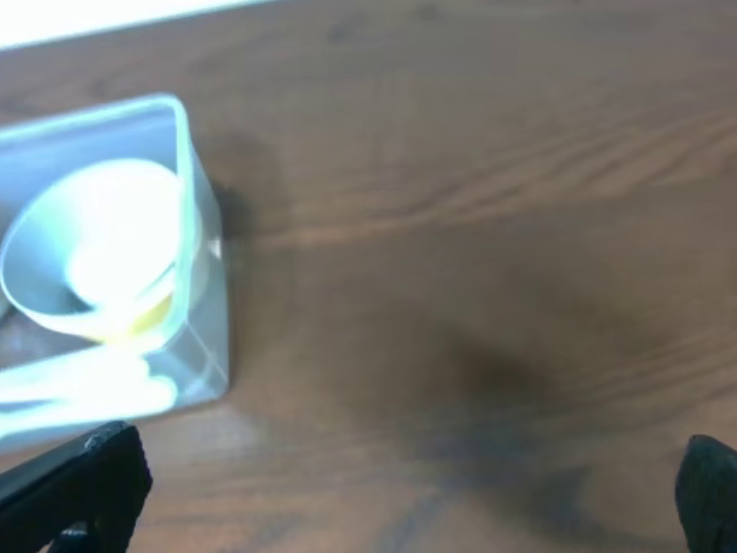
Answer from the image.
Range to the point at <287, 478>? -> 0.318 meters
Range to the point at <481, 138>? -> 0.443 meters
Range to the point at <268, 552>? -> 0.298 meters
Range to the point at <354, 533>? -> 0.296 meters
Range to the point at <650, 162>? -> 0.405 meters
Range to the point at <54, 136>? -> 0.364 meters
